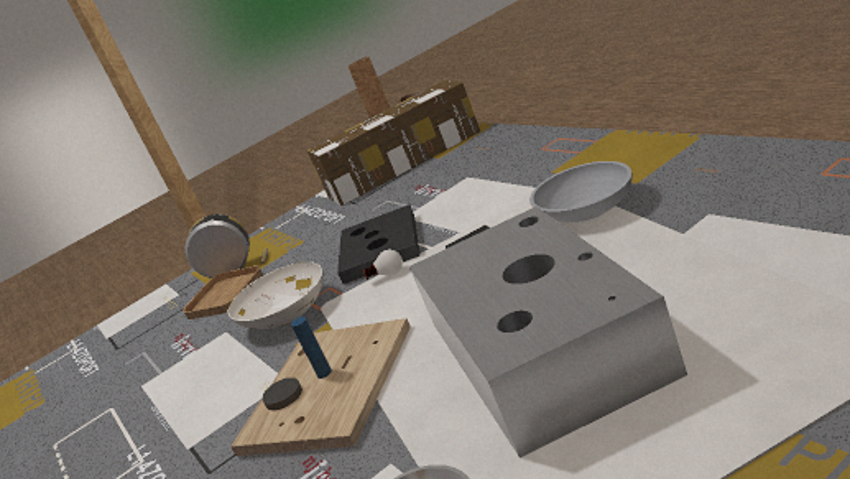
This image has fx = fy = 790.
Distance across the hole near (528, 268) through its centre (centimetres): 4
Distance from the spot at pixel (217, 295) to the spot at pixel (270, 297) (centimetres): 13
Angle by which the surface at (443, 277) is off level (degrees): 0
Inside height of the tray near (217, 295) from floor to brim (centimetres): 1
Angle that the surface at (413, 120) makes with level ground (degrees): 89
